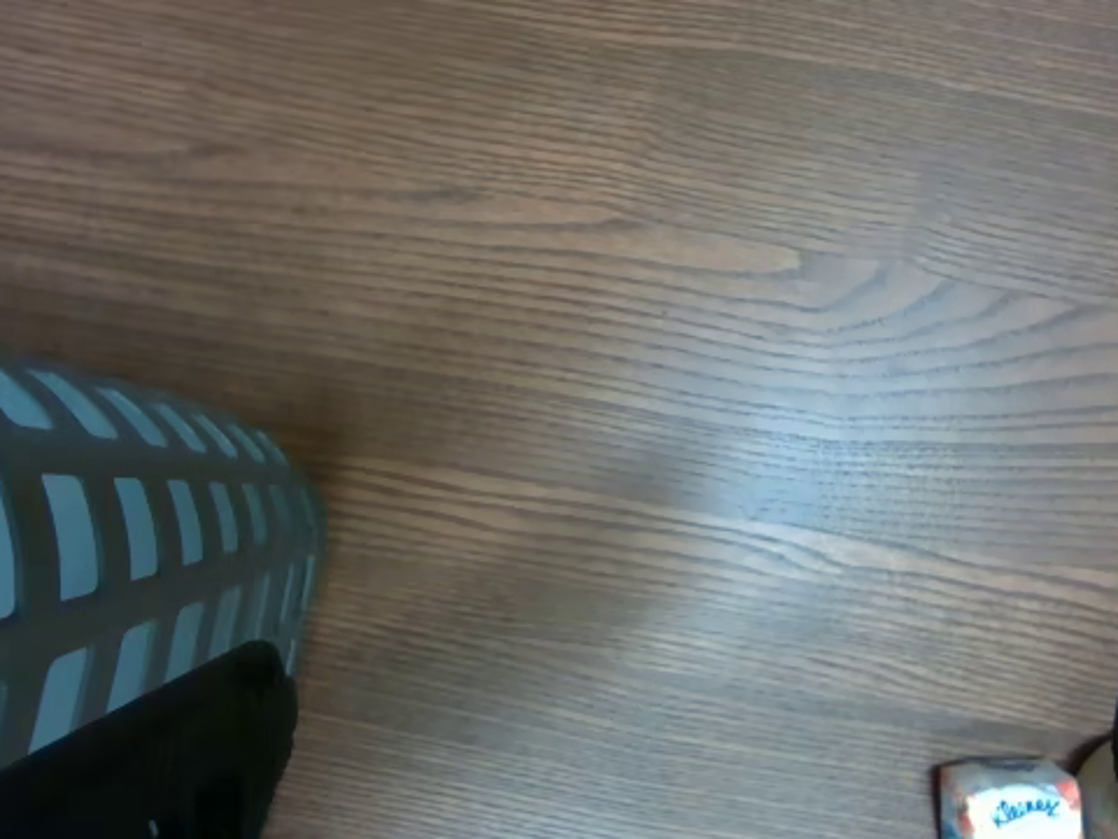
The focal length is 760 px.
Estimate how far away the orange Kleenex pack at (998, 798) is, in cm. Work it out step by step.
Actual size ≈ 5.8 cm
Edge pixels: (935, 798), (1081, 798)
Size in the image = 1081 − 935 = 146 px
Depth = focal length × actual size / size in the image = 760 × 5.8 / 146 = 30.2 cm
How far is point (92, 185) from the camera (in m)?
0.33
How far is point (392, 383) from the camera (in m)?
0.33
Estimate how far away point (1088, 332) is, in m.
0.35
